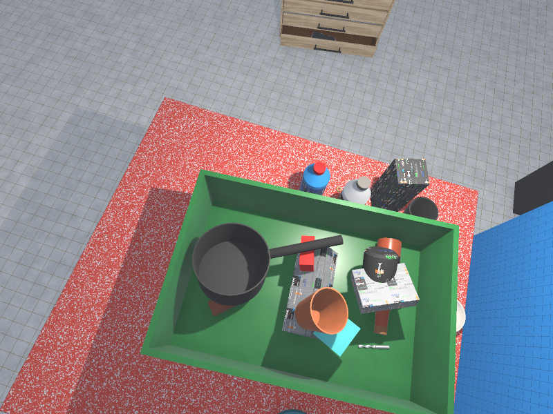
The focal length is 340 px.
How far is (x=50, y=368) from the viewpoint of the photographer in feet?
2.552

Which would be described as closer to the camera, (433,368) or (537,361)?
(433,368)

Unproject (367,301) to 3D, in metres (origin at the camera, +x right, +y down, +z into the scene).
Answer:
(0.192, 0.199, 0.717)

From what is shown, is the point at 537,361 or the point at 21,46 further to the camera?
the point at 21,46

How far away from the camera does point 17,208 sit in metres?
1.682

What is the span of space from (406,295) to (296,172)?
0.445m

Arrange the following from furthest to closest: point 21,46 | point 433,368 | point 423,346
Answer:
1. point 21,46
2. point 423,346
3. point 433,368

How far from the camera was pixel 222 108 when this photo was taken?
76.39 inches

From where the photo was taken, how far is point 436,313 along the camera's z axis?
0.755m

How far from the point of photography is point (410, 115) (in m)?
1.988

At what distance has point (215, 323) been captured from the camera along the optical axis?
2.710 ft

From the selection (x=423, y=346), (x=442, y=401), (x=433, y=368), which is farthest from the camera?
(x=423, y=346)

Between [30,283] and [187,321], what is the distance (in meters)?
1.184

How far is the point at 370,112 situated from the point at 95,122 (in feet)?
5.090

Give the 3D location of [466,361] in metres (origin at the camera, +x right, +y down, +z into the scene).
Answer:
(0.613, 0.498, 1.094)

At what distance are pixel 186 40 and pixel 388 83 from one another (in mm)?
1262

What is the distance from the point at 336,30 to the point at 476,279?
1563 mm

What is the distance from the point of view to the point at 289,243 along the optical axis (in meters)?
0.903

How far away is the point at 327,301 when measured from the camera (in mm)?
723

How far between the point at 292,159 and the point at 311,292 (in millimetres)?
403

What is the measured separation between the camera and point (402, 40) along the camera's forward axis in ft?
7.166

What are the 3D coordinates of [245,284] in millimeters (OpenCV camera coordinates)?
(-75, 185, 809)

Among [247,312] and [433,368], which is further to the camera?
[247,312]
